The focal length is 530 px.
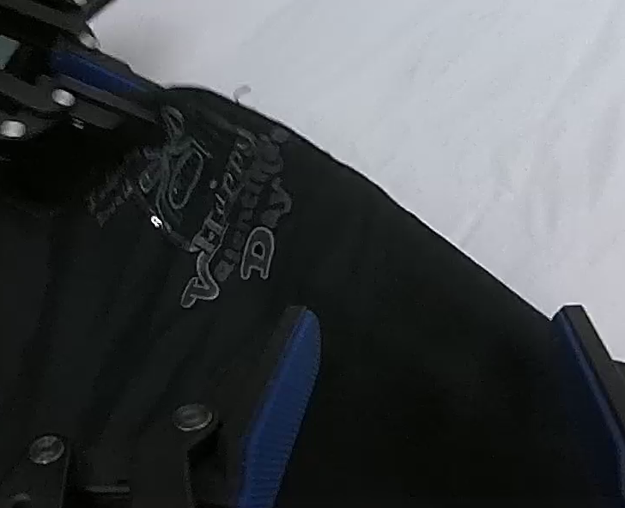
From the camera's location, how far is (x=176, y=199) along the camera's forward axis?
21.7cm

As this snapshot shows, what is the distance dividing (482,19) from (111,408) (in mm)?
246

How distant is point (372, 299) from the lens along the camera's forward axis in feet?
0.534

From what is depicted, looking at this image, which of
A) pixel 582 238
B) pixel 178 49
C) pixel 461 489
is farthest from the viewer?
pixel 178 49

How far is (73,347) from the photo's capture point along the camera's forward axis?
20.8 centimetres

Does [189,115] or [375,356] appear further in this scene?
[189,115]

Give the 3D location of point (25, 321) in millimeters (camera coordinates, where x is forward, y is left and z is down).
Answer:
(223, 137, 36)

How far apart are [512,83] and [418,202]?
0.075 m

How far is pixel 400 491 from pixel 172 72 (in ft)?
0.785

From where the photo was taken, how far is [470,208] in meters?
0.198

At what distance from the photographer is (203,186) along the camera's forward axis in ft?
0.696

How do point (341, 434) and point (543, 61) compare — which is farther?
point (543, 61)

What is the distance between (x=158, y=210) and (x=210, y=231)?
2.9 cm

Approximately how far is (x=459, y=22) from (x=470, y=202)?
0.351ft

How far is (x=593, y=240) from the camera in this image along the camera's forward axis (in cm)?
17.8

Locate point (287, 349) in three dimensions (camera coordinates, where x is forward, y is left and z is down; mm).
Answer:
(98, 5, 18)

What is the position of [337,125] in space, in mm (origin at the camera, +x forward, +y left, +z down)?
(232, -11, -57)

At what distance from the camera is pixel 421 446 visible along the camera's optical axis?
0.138 meters

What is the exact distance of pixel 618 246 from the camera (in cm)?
17.5

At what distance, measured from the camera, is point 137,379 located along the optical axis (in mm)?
183

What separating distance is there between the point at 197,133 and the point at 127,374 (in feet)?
0.329

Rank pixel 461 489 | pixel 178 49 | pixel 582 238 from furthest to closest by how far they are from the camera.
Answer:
pixel 178 49 > pixel 582 238 > pixel 461 489
